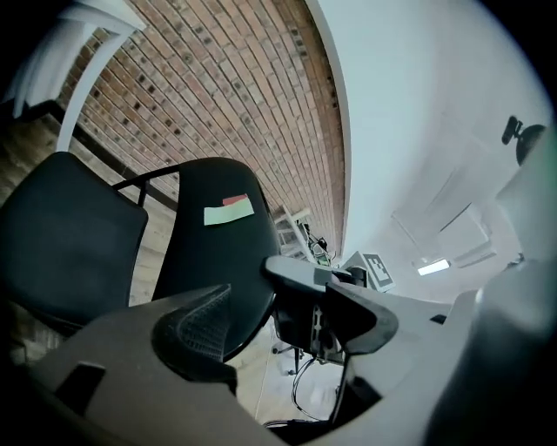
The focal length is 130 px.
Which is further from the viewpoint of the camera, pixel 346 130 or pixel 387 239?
pixel 387 239

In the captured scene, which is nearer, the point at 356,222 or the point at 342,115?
the point at 342,115

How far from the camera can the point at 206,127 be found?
0.578 m

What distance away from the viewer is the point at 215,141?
0.654 m

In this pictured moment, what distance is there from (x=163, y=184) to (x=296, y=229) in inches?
42.35

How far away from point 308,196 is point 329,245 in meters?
1.780

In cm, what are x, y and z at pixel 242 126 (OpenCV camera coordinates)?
(-19.5, -53.2, 64.3)

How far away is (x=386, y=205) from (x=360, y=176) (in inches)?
51.30

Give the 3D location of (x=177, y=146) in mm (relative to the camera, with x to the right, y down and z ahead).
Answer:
(-561, -419, 587)

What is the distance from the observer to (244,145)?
73.0 cm

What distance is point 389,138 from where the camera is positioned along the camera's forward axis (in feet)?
2.646

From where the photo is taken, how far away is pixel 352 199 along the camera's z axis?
1.339 m

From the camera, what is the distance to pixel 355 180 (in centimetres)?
111.5

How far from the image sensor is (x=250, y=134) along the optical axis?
694 millimetres

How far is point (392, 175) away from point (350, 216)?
2.488 ft

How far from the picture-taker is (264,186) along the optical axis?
1.026 m

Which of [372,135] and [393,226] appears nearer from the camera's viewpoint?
[372,135]

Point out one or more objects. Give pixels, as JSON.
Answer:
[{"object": "backrest", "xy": [218, 253]}]
